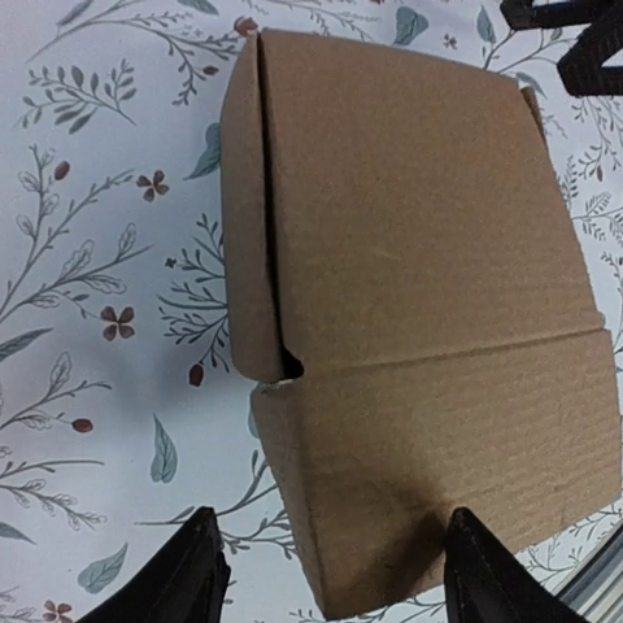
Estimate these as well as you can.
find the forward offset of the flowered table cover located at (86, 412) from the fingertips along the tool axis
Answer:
About 54 mm.
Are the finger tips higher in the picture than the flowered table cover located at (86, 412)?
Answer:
No.
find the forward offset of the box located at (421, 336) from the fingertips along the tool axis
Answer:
About 27 mm.
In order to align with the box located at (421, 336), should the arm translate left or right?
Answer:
I'd say right.
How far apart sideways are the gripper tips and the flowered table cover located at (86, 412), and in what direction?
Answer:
I'd say 94 mm left.
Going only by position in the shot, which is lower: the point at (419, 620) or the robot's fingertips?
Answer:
The point at (419, 620) is lower in the shot.
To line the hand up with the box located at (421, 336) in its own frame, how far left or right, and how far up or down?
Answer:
Go 20 mm right and 37 mm up.
